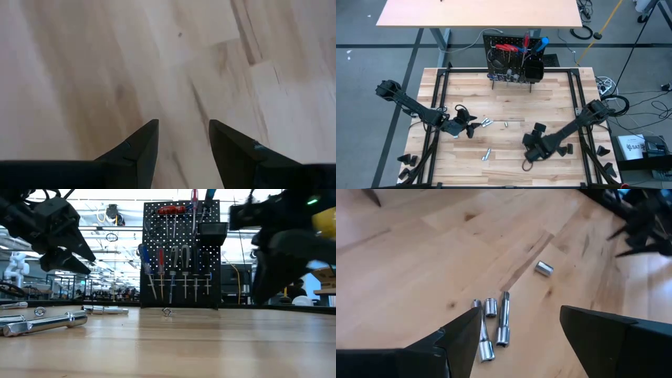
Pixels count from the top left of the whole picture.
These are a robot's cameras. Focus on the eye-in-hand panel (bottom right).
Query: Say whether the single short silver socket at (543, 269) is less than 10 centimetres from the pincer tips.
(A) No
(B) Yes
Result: (A)
